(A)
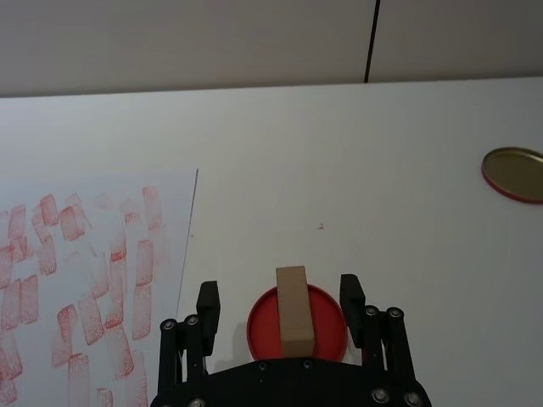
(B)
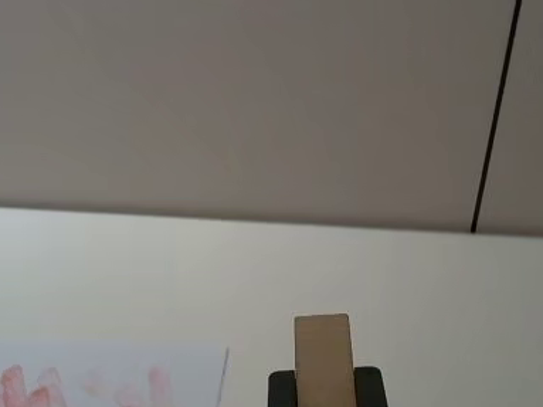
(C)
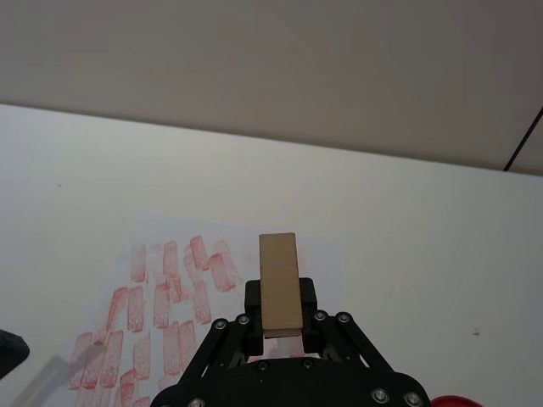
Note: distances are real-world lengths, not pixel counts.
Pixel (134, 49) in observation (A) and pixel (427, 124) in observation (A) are 13.5in apart.
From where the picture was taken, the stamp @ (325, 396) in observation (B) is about 6.3in away.
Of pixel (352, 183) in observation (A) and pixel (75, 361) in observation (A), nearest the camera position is pixel (75, 361) in observation (A).
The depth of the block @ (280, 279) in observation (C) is 6.5in.
